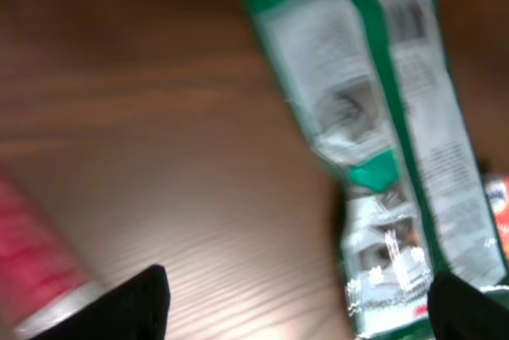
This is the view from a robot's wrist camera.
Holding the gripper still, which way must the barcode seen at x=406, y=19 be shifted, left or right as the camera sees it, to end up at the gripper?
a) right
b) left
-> b) left
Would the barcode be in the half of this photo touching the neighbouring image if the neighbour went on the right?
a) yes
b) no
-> a) yes
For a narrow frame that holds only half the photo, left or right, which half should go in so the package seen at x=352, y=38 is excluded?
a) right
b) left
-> b) left
